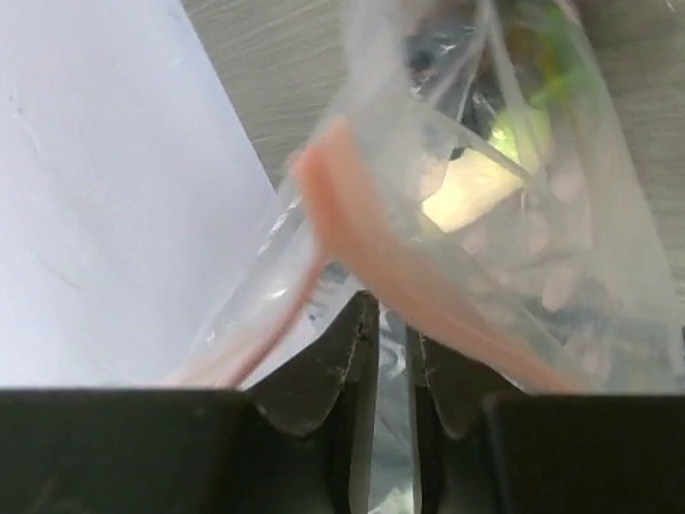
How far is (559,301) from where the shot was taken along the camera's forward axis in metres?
0.302

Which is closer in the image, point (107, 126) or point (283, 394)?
point (283, 394)

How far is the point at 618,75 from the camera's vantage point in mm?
262

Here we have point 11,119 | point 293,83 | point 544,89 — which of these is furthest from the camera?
point 11,119

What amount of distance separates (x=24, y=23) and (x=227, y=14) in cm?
21.0

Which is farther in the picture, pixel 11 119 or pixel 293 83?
pixel 11 119

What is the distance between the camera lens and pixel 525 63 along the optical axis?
10.43 inches

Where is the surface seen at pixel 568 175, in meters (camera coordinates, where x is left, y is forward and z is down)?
(-0.113, 0.283, -0.041)

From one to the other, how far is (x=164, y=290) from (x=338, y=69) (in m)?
0.364

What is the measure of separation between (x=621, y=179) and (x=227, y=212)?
0.507 meters

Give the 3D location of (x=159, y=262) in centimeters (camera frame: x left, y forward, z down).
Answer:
(20.2, 67.7, 0.5)

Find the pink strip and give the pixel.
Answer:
[368, 229]

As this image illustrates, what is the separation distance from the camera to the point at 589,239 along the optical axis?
292mm

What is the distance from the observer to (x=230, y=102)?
2.008 feet

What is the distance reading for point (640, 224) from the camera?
0.289 m

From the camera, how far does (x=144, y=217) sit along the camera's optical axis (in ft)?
2.170

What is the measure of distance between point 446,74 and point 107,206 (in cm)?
47.0

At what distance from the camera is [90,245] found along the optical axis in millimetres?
638
